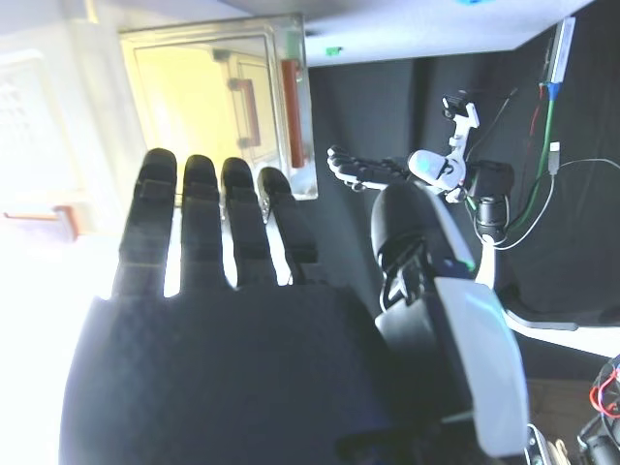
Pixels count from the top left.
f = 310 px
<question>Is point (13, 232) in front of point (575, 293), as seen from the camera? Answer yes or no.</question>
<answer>yes</answer>
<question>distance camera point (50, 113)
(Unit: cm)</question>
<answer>15.5</answer>
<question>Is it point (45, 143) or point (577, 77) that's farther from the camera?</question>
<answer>point (577, 77)</answer>
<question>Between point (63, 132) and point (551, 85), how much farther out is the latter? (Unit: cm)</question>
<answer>28.8</answer>
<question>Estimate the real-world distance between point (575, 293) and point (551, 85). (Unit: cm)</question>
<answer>77.6</answer>
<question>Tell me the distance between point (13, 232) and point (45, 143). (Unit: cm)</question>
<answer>7.4</answer>
